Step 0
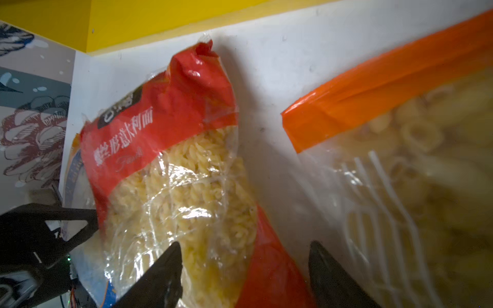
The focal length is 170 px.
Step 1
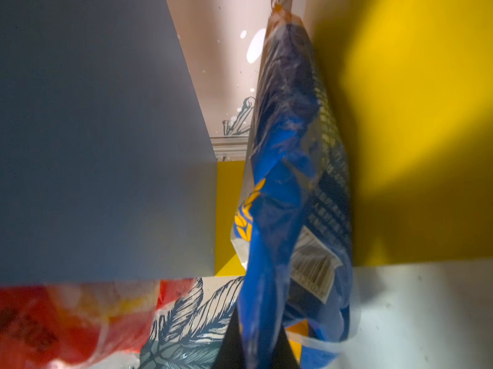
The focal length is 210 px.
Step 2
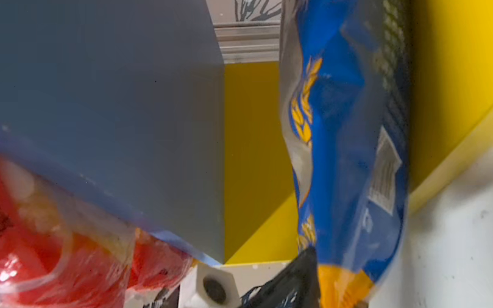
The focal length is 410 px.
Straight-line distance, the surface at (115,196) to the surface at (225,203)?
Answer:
0.236 m
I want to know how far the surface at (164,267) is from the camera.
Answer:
0.269 m
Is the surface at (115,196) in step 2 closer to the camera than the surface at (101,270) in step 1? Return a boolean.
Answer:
false
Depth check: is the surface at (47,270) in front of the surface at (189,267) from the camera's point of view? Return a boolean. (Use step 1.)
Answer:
true
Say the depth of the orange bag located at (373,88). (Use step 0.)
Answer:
0.076 m
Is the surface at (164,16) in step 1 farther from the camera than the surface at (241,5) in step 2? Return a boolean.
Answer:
false
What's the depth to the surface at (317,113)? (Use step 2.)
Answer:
0.119 m
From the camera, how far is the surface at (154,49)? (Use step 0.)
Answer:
0.217 m
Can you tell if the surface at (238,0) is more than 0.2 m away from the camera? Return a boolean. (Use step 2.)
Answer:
true
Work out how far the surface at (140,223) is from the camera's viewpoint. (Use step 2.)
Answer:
0.208 m
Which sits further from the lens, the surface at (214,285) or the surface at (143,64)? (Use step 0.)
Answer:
the surface at (143,64)
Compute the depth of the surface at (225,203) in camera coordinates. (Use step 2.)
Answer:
0.399 m
